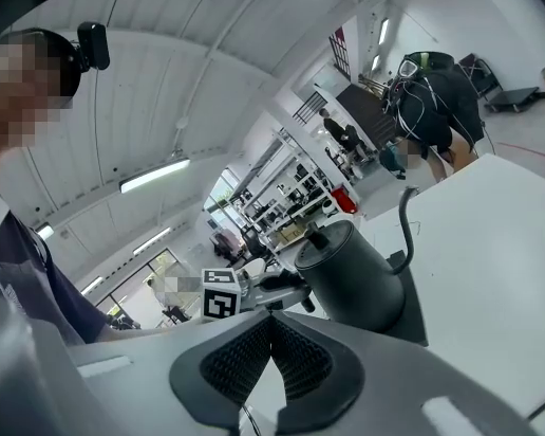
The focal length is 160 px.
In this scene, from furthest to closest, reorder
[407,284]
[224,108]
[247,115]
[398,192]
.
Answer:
[247,115] > [224,108] > [398,192] > [407,284]

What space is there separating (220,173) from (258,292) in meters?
4.356

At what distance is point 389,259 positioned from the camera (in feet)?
0.931

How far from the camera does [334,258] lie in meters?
0.196

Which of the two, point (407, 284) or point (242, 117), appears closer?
point (407, 284)

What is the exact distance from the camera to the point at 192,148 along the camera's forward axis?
9.042 ft

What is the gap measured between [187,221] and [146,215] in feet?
5.184

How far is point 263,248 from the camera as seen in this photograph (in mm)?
3406

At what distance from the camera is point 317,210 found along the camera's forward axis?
350.6 cm

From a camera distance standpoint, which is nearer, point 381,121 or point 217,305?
point 217,305

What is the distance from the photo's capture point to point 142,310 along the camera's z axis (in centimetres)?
328.5

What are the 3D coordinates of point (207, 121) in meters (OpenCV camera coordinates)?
(-1.111, -1.685, 2.437)

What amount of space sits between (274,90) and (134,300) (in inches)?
238.30

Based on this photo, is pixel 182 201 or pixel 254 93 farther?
pixel 182 201

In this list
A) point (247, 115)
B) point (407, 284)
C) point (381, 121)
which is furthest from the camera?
point (381, 121)

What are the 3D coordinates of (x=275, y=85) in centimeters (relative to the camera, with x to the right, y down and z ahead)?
(5.2, -245.3, 249.9)

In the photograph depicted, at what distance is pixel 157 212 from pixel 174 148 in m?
1.885

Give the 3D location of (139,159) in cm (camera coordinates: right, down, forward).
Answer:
(-194.5, -89.7, 189.2)

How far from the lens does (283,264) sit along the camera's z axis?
322.2 cm

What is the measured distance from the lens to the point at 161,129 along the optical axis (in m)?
1.820

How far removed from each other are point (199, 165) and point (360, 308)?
3899 millimetres

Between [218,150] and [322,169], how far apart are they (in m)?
2.310

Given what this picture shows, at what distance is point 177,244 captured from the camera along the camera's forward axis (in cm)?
431.4
